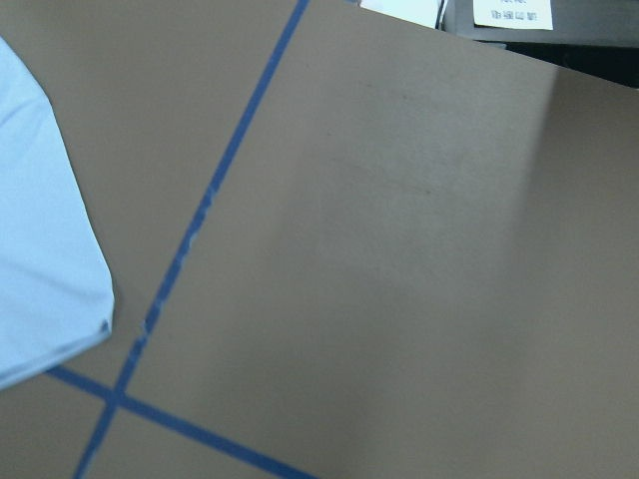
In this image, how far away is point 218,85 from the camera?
0.43m

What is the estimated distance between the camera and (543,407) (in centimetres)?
34.5

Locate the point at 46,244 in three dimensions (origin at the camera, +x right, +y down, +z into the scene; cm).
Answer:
(-23.2, 0.6, 39.1)

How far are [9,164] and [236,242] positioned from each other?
221 millimetres

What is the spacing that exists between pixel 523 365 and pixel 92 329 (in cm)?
34.0

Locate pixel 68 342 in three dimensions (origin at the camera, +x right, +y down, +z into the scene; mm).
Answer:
(-201, 84, 368)

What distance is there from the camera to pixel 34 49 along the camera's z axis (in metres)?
0.44

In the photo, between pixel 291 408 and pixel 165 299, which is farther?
pixel 165 299

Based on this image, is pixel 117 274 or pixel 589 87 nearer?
pixel 117 274

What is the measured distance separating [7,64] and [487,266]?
48.0cm

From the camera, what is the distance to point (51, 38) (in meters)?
0.45

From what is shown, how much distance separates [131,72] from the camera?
434 mm

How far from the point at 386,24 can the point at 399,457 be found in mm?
379

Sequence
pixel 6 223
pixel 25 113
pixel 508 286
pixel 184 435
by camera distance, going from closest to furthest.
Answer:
pixel 184 435, pixel 508 286, pixel 6 223, pixel 25 113

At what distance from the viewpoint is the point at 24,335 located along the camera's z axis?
0.37 m

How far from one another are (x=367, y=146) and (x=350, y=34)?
118 millimetres

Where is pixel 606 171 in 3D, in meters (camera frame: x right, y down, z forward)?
(0.245, -0.057, 0.394)

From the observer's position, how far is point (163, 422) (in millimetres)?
350

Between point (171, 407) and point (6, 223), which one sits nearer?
point (171, 407)

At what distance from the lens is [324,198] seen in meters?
0.40

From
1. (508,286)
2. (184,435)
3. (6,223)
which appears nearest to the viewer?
(184,435)

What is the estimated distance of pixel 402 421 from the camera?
34.5 centimetres

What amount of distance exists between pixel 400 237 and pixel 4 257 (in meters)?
0.33
